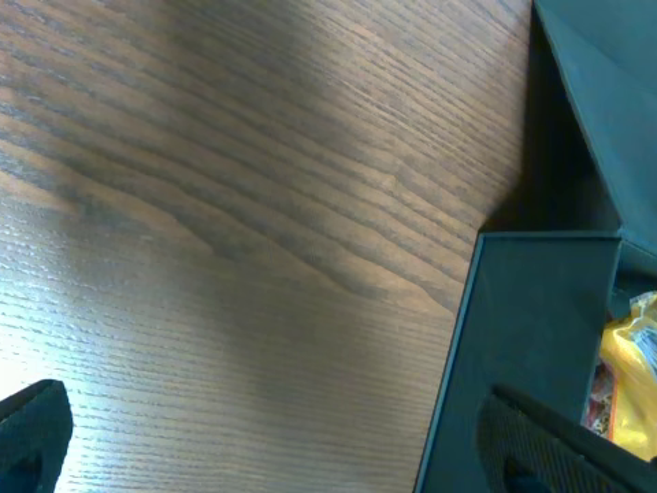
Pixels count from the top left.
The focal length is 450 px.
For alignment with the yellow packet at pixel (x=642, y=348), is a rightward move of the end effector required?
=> Yes.
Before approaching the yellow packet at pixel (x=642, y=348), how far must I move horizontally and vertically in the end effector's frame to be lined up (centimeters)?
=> 18.2 centimeters right, then 6.6 centimeters down.
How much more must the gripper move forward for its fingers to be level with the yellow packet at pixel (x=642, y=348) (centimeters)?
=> 10.0 centimeters.
